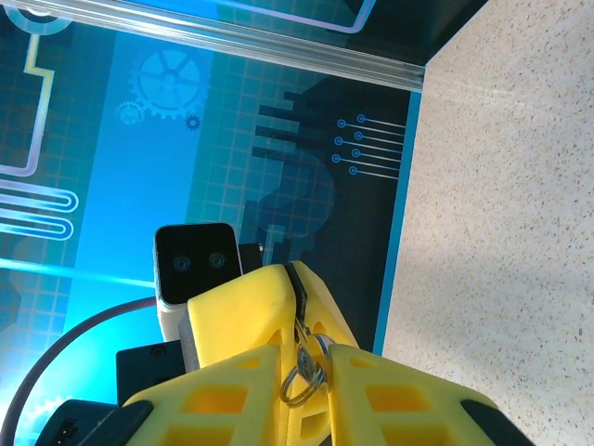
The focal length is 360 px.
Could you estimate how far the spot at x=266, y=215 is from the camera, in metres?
0.733
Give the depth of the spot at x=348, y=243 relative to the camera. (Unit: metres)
0.749
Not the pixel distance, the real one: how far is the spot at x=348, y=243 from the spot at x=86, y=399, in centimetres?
59.0
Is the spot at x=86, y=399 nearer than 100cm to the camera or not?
yes
